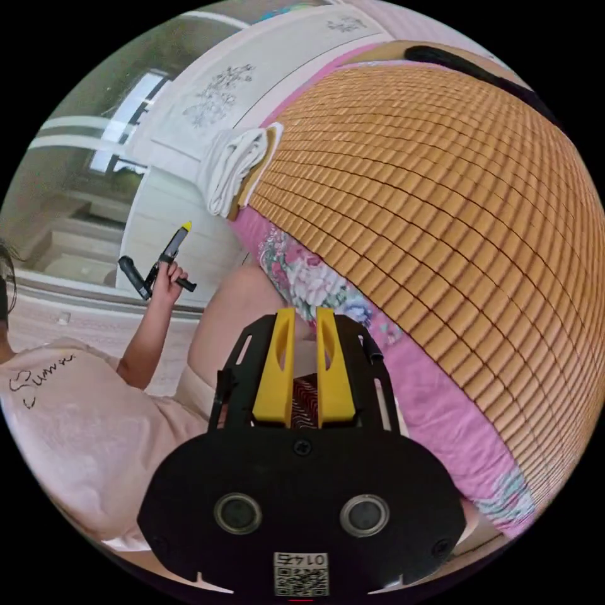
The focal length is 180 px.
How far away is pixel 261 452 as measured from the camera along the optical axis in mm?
42

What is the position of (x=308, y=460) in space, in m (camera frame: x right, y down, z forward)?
(0.001, 0.044, 0.040)

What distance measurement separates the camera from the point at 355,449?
1.66 inches

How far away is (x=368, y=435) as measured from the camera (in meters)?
0.045

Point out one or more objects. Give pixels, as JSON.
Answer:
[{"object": "pink floral sheet", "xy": [352, 316]}, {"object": "pants", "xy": [232, 166]}]

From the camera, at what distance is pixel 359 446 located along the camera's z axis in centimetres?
4.3

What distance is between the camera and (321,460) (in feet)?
0.131

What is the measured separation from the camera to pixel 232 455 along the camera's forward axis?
0.130 feet

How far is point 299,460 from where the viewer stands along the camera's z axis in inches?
1.57

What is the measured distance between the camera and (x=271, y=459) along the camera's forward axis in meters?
0.040
